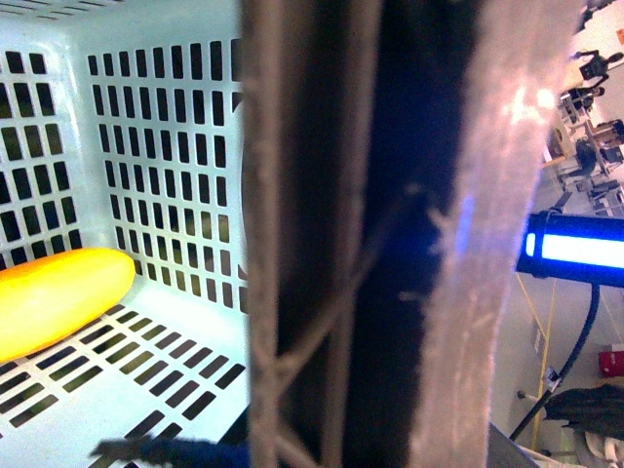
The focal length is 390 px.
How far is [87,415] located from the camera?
0.23 m

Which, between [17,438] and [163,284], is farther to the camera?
[163,284]

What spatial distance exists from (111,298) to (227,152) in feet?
0.49

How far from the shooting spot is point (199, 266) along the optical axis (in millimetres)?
305

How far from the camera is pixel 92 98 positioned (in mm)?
286

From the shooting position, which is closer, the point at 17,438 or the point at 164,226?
the point at 17,438

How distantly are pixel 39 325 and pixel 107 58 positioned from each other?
0.614ft

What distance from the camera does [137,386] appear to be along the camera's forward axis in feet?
0.83

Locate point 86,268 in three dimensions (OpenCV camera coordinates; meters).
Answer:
(-0.165, 0.021, 0.283)

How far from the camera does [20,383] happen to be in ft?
0.82

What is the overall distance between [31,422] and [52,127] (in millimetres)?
200

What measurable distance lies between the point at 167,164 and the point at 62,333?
14.0 cm

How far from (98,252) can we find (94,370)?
0.09 meters

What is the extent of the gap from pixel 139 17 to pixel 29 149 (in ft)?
0.40

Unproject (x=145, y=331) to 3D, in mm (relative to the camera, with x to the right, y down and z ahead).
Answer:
(-127, 70, 297)

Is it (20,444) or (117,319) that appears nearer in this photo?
(20,444)

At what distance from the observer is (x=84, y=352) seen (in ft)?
0.90

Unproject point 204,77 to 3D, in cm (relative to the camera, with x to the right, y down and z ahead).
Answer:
(-6.7, -10.1, 24.1)

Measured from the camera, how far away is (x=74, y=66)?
0.28m

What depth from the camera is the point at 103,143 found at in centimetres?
29.8

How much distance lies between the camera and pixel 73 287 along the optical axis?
0.893 ft
